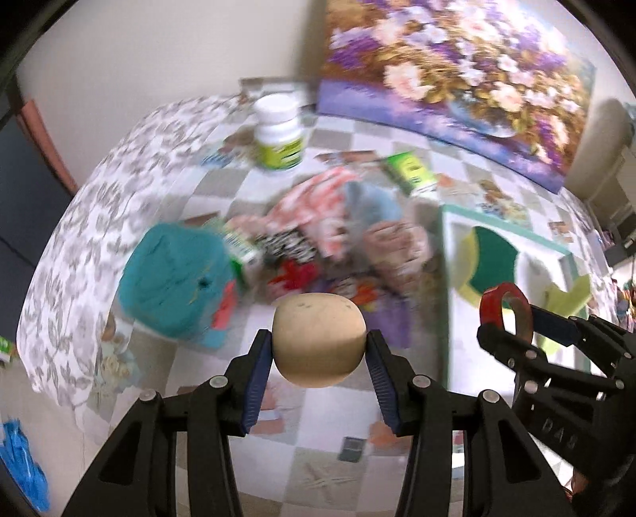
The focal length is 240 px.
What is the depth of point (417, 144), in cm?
35.3
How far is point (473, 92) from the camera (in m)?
0.277
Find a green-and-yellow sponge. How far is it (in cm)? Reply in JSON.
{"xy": [491, 255], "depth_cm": 22.4}
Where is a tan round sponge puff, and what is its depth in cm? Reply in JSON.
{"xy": [318, 331], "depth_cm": 11.1}
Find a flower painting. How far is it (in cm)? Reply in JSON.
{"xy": [469, 103], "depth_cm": 29.7}
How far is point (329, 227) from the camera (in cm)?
20.4
